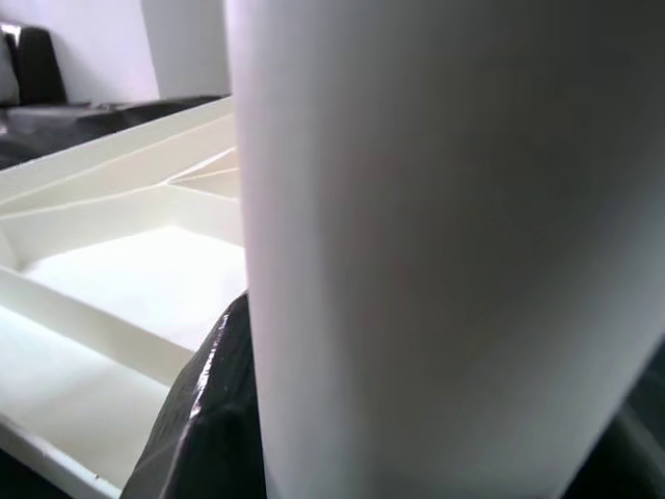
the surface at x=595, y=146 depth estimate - 1.6 in
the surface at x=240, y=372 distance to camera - 2.4 in
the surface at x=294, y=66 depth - 1.8 in
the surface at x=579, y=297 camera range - 1.9 in
